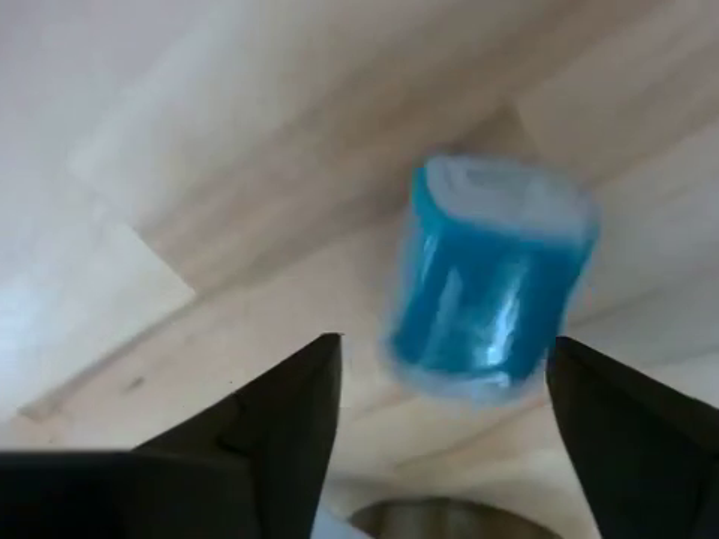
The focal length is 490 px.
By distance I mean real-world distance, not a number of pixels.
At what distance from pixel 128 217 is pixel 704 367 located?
13.3 cm

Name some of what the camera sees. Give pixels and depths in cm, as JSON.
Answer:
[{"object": "blue block", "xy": [487, 277], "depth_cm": 8.0}]

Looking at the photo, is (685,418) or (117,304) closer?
(685,418)

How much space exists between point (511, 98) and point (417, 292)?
37 mm

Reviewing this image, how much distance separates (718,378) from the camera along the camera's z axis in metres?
0.10

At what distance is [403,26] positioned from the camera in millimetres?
79

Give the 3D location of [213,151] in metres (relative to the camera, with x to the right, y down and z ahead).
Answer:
(-0.029, -0.023, 0.100)

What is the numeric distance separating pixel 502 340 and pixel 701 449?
0.04 meters

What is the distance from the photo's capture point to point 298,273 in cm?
11.3

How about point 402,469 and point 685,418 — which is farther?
point 402,469

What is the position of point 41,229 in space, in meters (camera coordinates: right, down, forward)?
(-0.077, -0.010, 0.125)

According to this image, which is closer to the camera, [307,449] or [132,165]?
[307,449]

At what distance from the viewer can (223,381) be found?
14.2 centimetres

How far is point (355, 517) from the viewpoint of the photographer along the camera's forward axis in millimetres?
164

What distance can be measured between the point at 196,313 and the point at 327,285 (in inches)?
1.52

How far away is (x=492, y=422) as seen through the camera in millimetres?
127

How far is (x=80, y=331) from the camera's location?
144 mm

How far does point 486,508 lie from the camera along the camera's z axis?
148mm
